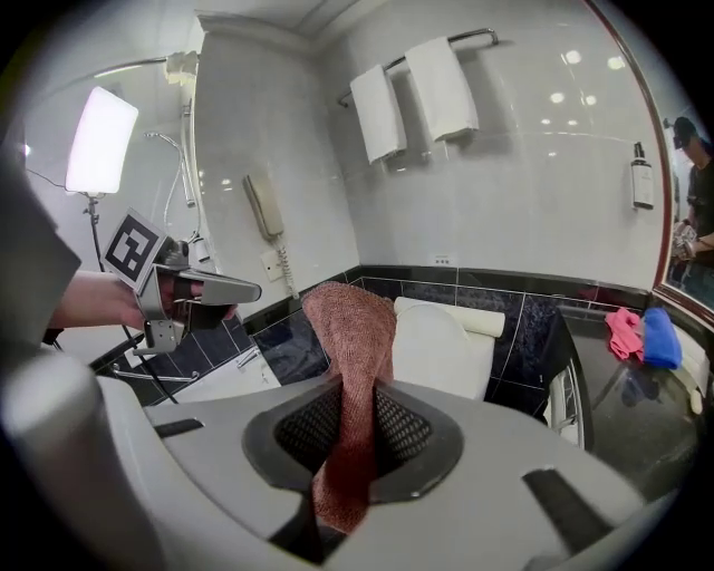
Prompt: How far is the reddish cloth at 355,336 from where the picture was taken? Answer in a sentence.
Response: Measured from the camera, the reddish cloth at 355,336 is 10.1 cm away.

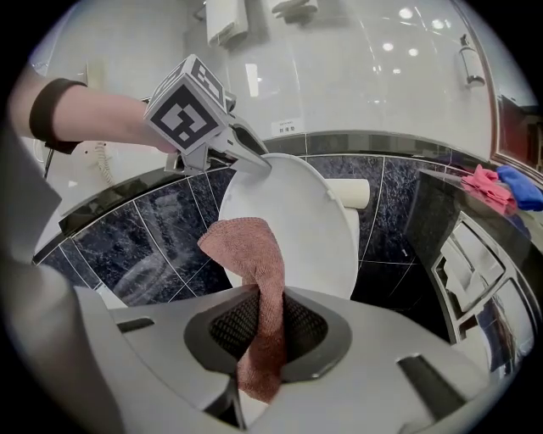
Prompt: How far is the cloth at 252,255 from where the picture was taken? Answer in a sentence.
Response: Measured from the camera, the cloth at 252,255 is 10.2 cm away.

